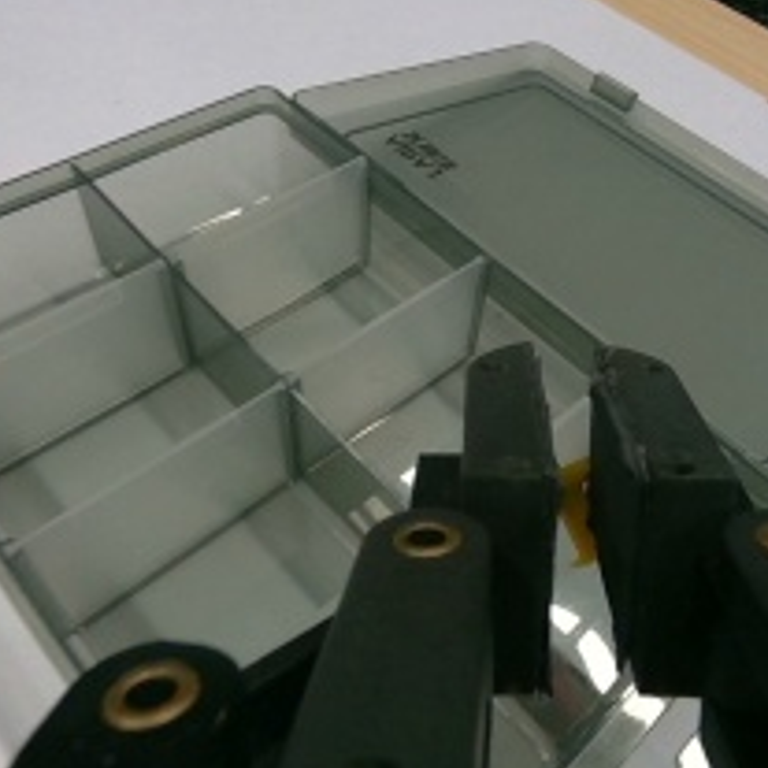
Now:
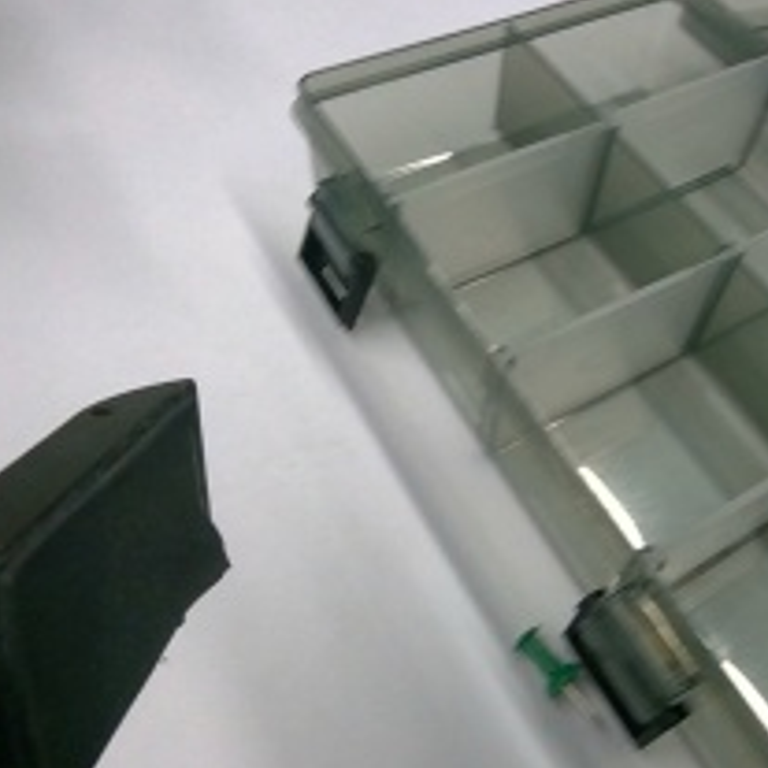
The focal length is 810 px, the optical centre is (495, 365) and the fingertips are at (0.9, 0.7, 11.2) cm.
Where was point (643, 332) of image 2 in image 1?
[226, 469]
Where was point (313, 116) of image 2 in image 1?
out of view
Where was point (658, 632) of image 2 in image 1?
out of view
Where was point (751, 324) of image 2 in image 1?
[352, 437]
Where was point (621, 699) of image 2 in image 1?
out of view
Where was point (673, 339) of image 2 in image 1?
[273, 465]
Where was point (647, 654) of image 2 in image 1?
out of view
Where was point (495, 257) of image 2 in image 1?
[85, 410]
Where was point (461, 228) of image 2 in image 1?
[21, 392]
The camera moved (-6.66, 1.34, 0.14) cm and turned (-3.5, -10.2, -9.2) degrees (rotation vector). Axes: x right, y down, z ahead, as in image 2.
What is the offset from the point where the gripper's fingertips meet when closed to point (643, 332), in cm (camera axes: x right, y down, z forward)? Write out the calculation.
Same point in image 1: (226, 469)
Lens distortion: small
Without the rotation = (226, 469) rotated by (3.5, 10.2, 9.2) degrees = (370, 385)
Parallax in x = 370 - 643 = -273 px
Pixels from centre = 370 - 495 = -125 px
Depth = (focal length * move right - pixels from centre * move ahead) / parallax = (810 * (-6.66) - (-125) * 0.14) / (-273) = (-5394.6 - (-17.5)) / (-273) = -5377.1 / (-273) = 19.7 cm
Right of the camera = (x - centre x) * depth / focal length = (643 - 495) * 19.7 / 810 = 3.6 cm
Down from the camera = (y - centre y) * depth / focal length = (332 - 365) * 19.7 / 810 = -0.8 cm
From the fingertips = (right, down, depth) - fingertips = (3.6, -0.8, 19.7) - (0.9, 0.7, 11.2) = (2.7, -1.5, 8.5) cm
Between the fingers? no
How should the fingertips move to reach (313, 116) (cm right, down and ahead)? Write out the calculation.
Same point in image 1: out of view, so can't triangulate
Depth ≈ 19.7 cm
Right of the camera = (x - centre x) * depth / focal length = (313 - 495) * 19.7 / 810 = -4.4 cm
Down from the camera = (y - centre y) * depth / focal length = (116 - 365) * 19.7 / 810 = -6.1 cm
From the fingertips = (right, down, depth) - fingertips = (-4.4, -6.1, 19.7) - (0.9, 0.7, 11.2) = (-5.3, -6.8, 8.5) cm
Between the fingers? no
